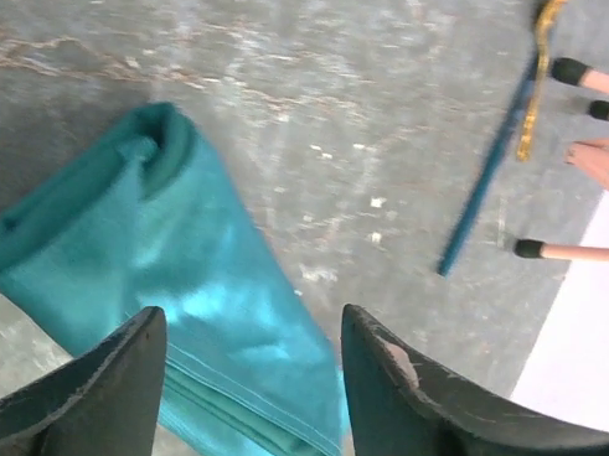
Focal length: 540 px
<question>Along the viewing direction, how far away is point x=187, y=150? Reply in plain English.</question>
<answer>I'd estimate 17.8 cm.</answer>
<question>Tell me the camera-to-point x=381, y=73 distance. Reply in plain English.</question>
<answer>Roughly 28.4 cm.</answer>
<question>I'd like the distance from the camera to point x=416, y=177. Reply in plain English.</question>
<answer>I'd say 35.2 cm.</answer>
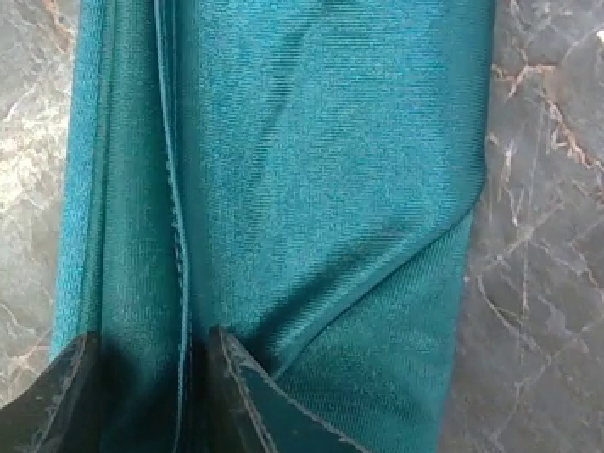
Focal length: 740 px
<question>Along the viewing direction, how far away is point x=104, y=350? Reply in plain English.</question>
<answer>I'd estimate 14.5 cm.</answer>
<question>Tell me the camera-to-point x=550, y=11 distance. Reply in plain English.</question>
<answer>Roughly 16.0 cm.</answer>
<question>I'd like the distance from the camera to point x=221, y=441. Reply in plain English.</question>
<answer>I'd say 11.3 cm.</answer>
